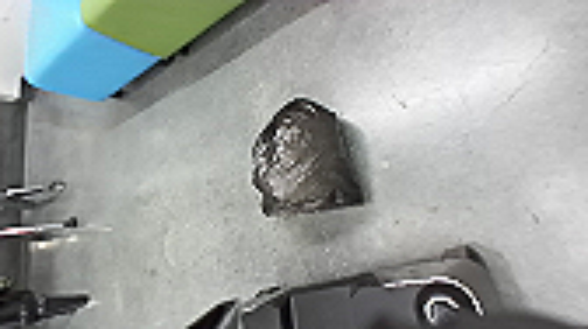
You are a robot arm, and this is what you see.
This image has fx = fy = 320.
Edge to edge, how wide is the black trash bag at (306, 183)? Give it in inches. 10.3 in
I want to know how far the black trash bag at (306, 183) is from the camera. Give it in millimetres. 837 mm
